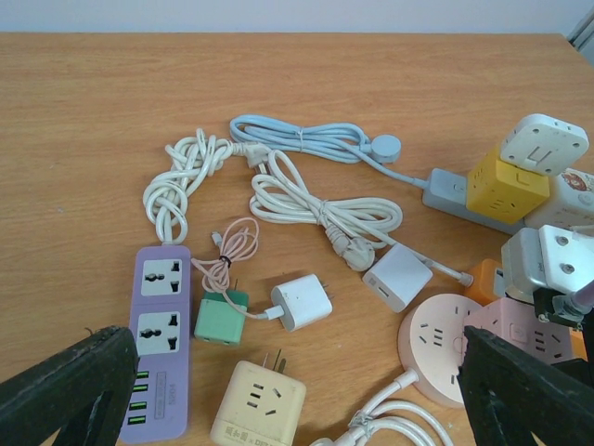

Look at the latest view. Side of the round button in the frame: right.
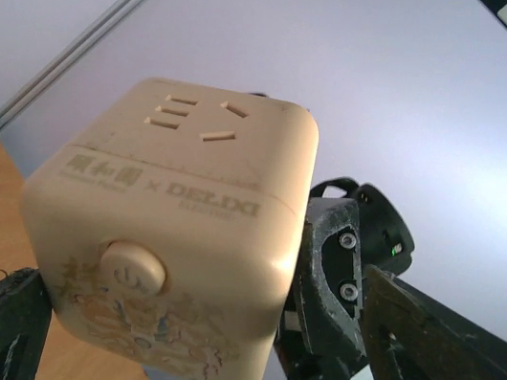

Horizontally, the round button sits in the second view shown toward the left.
